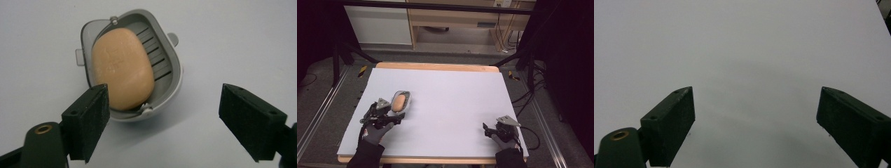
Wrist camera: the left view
| camera range to the grey soap dish near <168, 66> (centimeters) | 15.4 |
| camera range to point <199, 40> (centimeters) | 23.4 |
| camera range to point <102, 23> (centimeters) | 18.0 |
